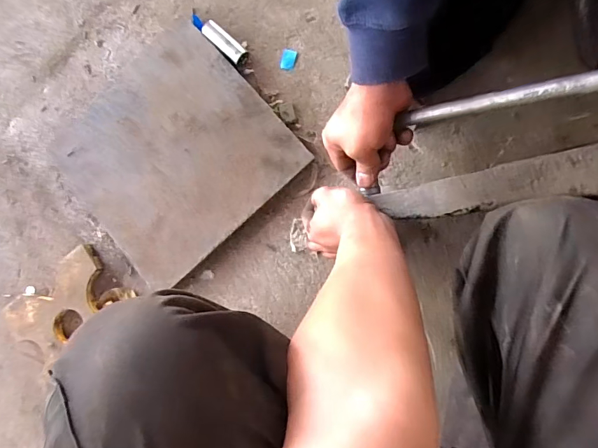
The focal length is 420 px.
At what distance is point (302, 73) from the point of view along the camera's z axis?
0.62 meters

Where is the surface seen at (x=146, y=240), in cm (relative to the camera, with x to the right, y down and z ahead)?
(-22.3, 2.4, 60.0)

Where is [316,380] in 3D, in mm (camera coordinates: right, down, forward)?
(9, 84, 231)

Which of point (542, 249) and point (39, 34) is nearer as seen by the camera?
point (542, 249)

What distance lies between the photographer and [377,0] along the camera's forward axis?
362mm

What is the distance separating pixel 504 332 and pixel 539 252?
0.07m

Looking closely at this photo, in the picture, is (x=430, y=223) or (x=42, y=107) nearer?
(x=430, y=223)

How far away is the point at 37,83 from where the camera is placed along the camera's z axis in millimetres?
660

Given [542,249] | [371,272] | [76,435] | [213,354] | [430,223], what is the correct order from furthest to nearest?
[430,223] → [542,249] → [371,272] → [213,354] → [76,435]

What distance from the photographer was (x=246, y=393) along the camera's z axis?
0.21 meters

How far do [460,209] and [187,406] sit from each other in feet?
1.08

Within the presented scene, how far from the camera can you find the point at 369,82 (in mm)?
418

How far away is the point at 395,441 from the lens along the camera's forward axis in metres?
0.20

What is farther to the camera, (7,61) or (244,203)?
(7,61)

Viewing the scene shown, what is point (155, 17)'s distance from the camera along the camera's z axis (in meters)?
0.65

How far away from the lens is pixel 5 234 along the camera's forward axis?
64.2cm

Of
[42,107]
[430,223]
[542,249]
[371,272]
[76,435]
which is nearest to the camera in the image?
[76,435]

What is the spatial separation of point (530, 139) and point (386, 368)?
1.552 ft

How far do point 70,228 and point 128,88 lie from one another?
0.23 meters

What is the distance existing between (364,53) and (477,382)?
0.31m

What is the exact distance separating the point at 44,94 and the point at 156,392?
2.146 feet

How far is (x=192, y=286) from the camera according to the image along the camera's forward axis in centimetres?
60.5

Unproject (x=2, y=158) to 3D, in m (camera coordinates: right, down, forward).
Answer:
(-0.481, -0.106, 0.648)
